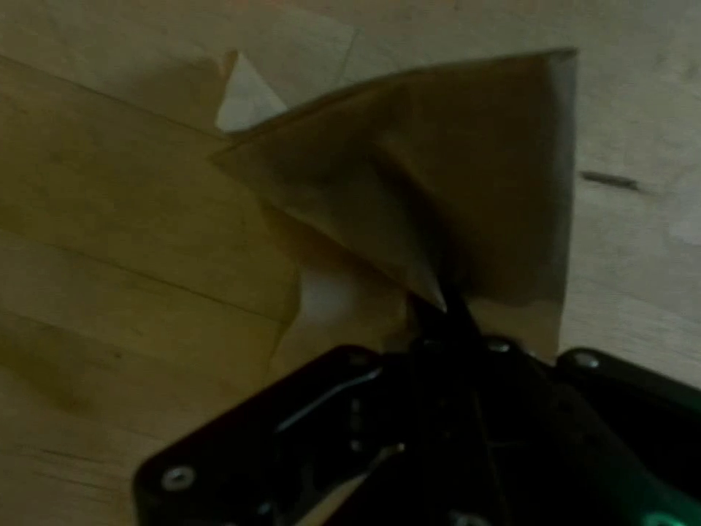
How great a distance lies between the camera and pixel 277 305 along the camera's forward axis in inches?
6.67

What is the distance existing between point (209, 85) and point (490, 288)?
0.106m

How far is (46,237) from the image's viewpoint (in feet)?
0.518

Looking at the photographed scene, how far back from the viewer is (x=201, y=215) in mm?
164

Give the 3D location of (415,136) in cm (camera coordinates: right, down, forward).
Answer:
(1.8, -3.4, 14.6)

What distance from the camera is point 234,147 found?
0.523 ft

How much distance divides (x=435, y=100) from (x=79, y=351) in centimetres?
12.8

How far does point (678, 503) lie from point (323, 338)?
0.111 metres

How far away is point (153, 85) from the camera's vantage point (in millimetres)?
160

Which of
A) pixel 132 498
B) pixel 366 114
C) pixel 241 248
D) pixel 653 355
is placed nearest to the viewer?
pixel 132 498

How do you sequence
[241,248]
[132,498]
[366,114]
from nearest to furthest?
1. [132,498]
2. [366,114]
3. [241,248]

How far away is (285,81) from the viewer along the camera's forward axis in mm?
165

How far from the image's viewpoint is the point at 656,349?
0.189 metres

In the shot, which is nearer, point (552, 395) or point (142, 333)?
point (552, 395)

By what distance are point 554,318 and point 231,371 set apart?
10.6 cm

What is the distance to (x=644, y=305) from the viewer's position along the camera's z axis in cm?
18.8

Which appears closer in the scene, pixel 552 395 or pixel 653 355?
pixel 552 395

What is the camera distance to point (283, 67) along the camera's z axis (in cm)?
16.5

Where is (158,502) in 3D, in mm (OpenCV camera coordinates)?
(-29, 36, 79)

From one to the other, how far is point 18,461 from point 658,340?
0.697 ft

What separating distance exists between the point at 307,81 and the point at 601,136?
0.099 metres

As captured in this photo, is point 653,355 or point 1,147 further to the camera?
point 653,355

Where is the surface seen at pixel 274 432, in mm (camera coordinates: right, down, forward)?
(-14, 30, 96)
